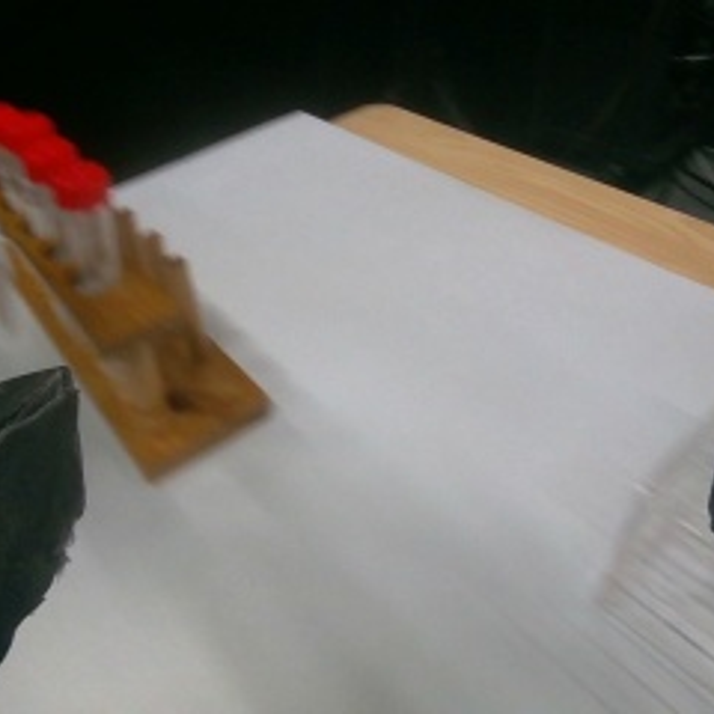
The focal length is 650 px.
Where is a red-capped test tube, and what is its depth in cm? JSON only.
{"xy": [81, 177], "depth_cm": 23.9}
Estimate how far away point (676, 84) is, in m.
1.48
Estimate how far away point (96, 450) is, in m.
0.31
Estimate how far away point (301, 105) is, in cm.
142.8
